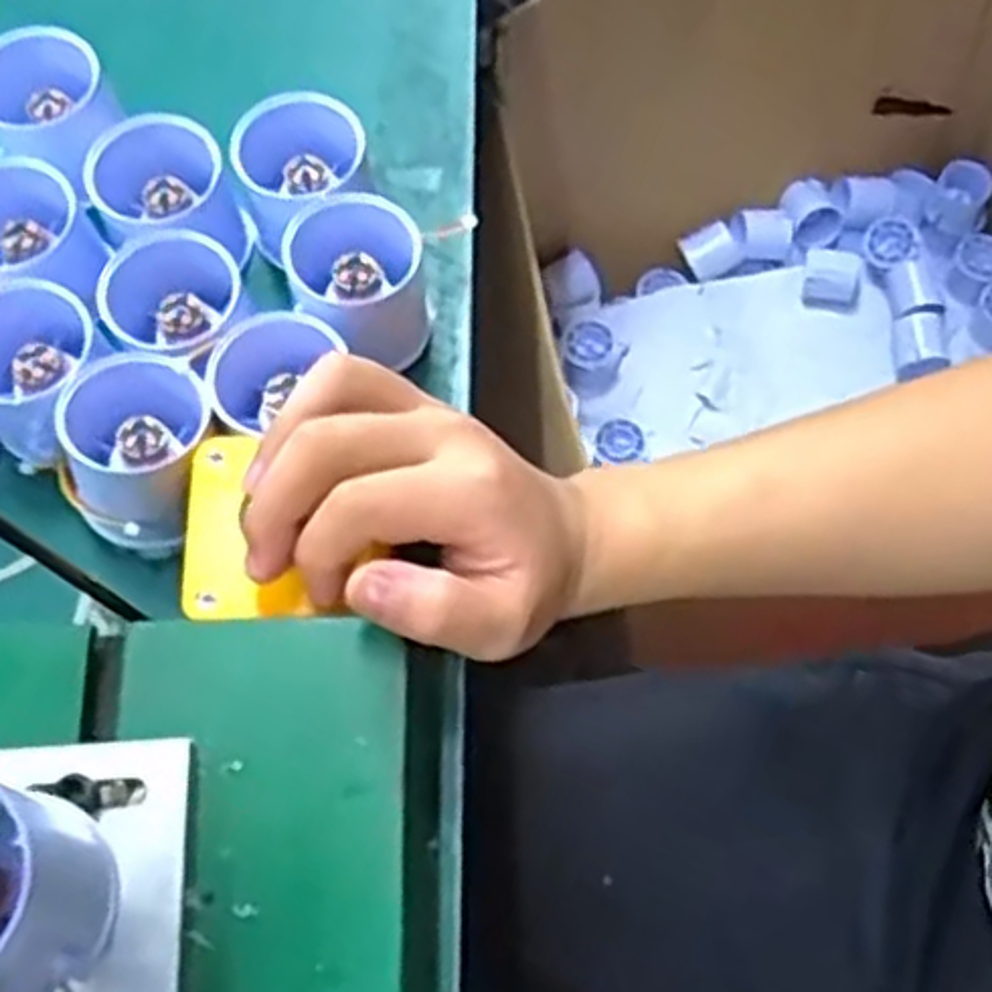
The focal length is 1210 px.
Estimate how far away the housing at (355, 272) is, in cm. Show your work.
Edge pixels: (369, 193), (370, 360)
Actual size: about 6.6 cm
Apparent size = sqrt((370 - 369)^2 + (360 - 193)^2) = 167 px
Distance = focal length * actual size / apparent size = 1210 * 6.6 / 167 = 47.8 cm
